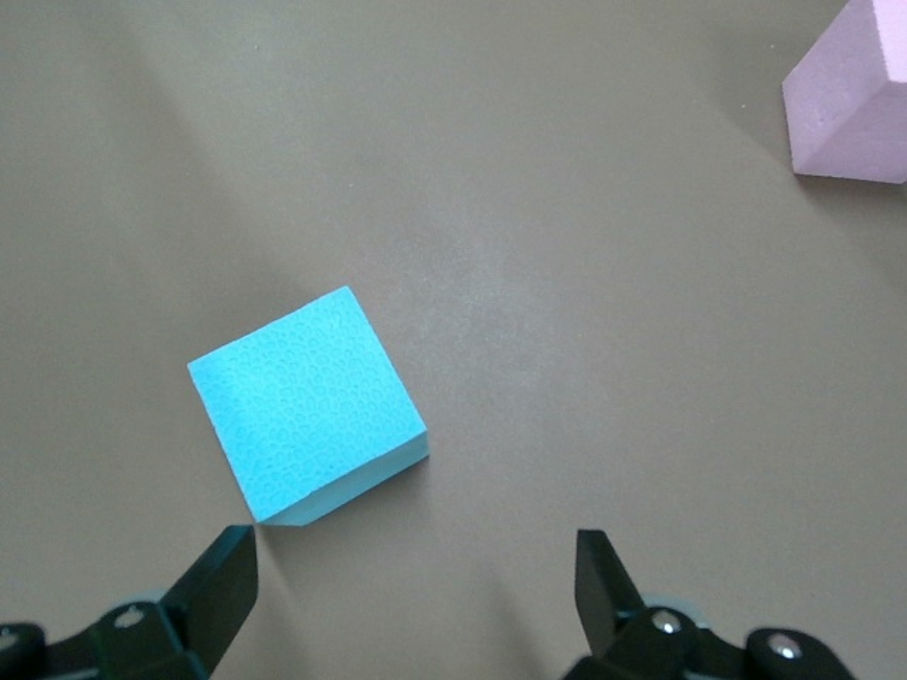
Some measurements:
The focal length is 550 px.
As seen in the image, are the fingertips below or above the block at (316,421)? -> below
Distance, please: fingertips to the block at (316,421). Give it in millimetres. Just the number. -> 50
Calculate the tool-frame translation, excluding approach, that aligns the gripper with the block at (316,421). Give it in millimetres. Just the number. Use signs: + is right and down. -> (-34, -32)
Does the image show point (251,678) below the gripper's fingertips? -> yes
